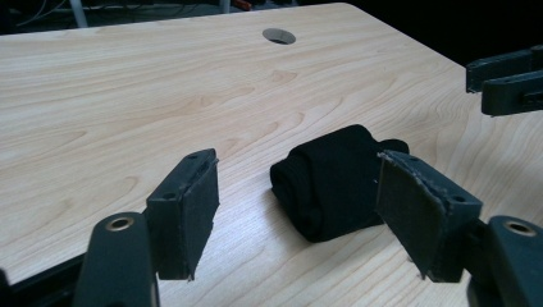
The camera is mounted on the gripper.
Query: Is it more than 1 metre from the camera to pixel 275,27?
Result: no
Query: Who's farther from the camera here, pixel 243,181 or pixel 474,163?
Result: pixel 474,163
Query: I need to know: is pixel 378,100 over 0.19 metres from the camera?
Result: yes
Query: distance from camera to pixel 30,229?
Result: around 0.164 metres
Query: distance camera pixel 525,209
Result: around 0.251 metres
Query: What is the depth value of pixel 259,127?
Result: around 0.262 metres
